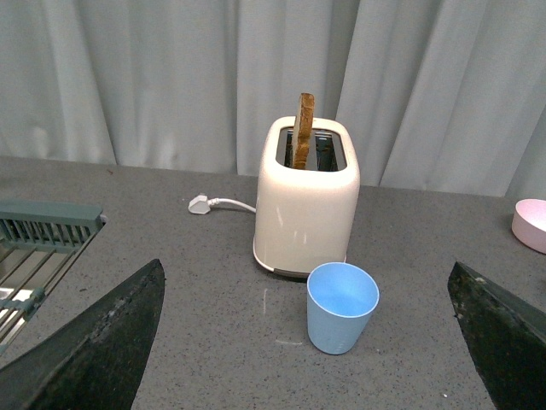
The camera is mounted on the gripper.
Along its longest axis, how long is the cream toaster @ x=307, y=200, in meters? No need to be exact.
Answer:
I'd put the cream toaster @ x=307, y=200 at 0.24 meters.
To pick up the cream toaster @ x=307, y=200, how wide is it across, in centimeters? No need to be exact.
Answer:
roughly 12 centimeters
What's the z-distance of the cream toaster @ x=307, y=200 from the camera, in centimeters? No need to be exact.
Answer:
41 centimeters or so.
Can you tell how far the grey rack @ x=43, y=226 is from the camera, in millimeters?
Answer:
Estimated at 595 millimeters.
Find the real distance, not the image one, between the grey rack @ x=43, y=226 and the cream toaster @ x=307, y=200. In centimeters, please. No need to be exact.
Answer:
Just about 49 centimeters.
